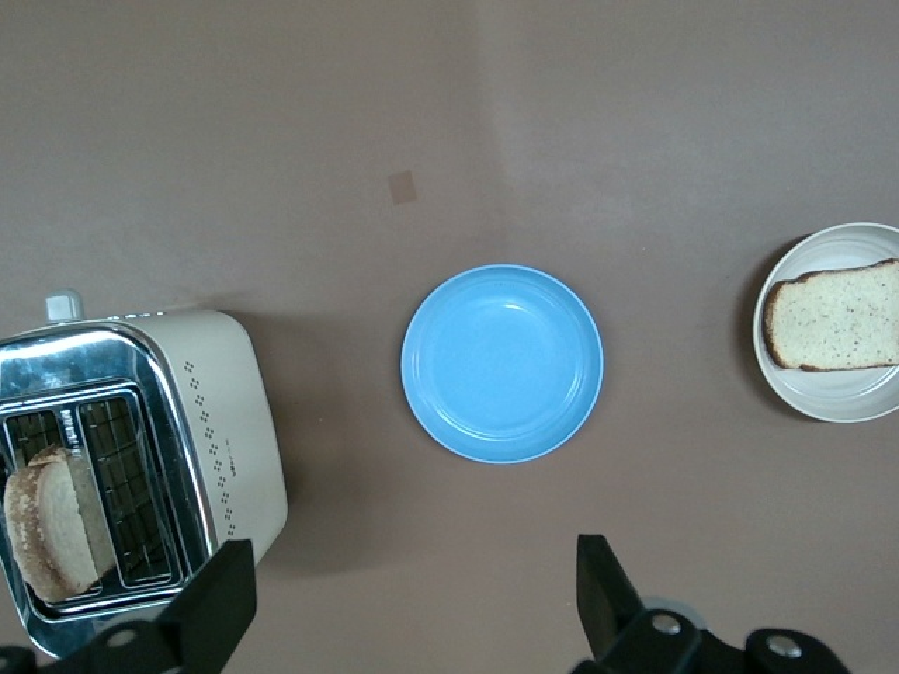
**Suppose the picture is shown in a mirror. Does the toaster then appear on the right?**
Yes.

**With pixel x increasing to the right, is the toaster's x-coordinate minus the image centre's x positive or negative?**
Negative.

